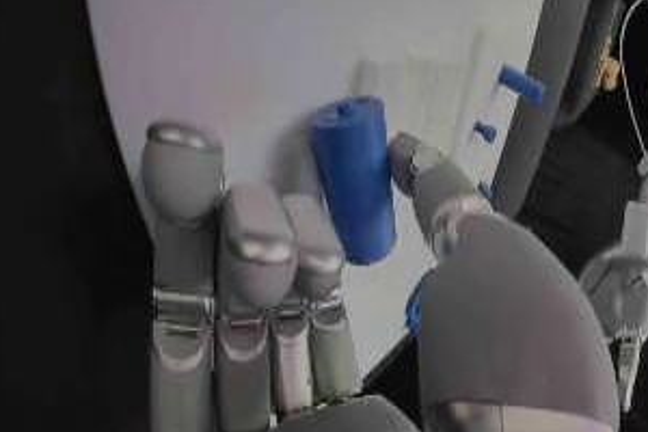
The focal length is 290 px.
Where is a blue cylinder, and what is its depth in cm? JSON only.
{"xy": [348, 137], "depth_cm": 12.8}
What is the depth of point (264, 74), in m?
0.107
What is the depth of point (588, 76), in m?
1.010
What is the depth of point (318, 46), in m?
0.118
